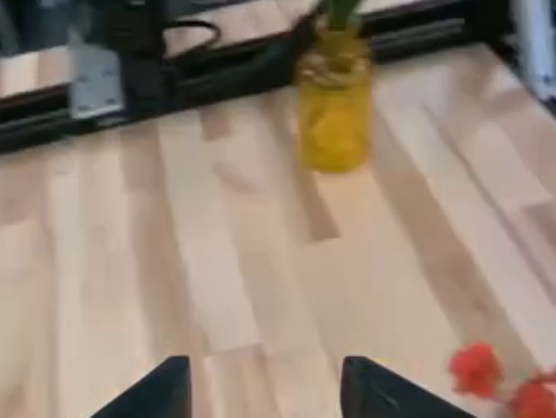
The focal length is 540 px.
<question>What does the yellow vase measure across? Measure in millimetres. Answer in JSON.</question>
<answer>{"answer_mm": 59}</answer>
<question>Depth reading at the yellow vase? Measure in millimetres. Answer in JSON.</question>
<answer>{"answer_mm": 448}</answer>
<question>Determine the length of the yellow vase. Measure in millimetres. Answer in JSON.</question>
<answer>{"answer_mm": 118}</answer>
